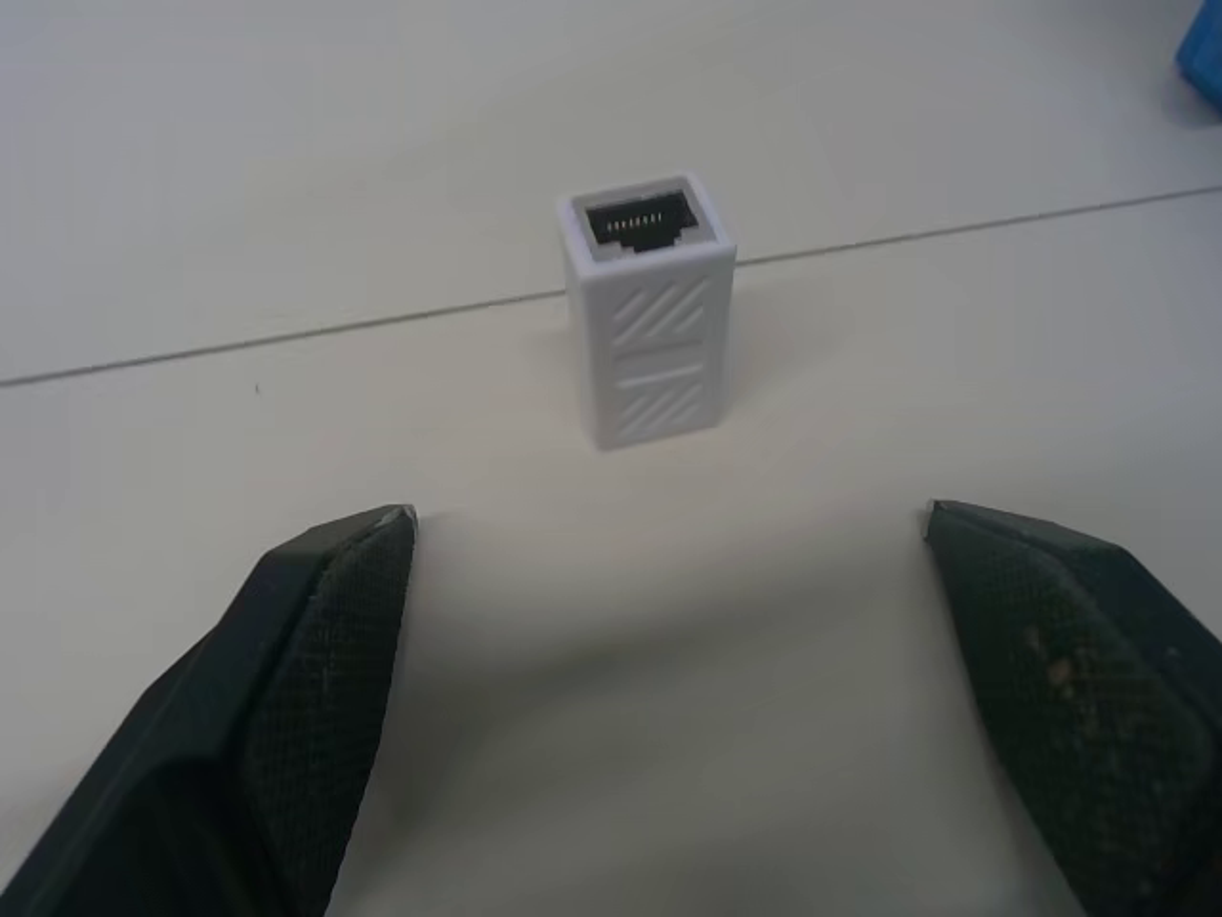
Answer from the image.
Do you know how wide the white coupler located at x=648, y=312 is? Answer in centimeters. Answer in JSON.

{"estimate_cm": 2.1}

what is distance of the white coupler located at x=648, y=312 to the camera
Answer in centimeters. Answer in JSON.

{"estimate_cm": 10.0}

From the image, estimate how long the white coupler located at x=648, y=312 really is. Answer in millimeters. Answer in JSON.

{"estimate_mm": 38}

